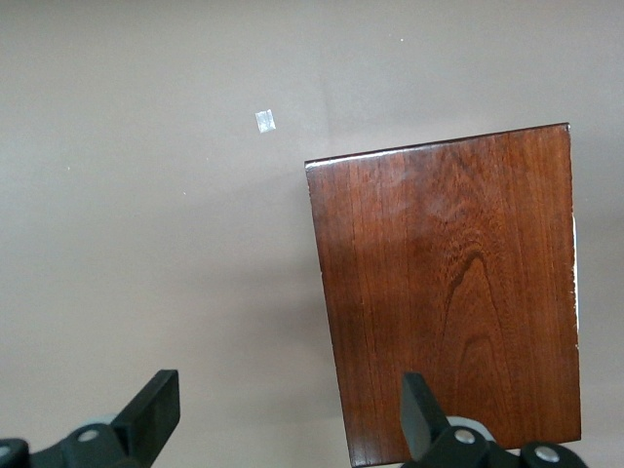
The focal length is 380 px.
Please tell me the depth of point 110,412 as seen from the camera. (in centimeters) about 64.6 centimeters
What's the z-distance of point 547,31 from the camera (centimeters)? about 53.2 centimeters
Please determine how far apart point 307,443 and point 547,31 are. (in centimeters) about 74.3 centimeters
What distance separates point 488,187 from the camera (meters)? about 0.366 meters
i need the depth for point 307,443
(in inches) about 25.6 inches
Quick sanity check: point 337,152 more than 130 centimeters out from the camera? no
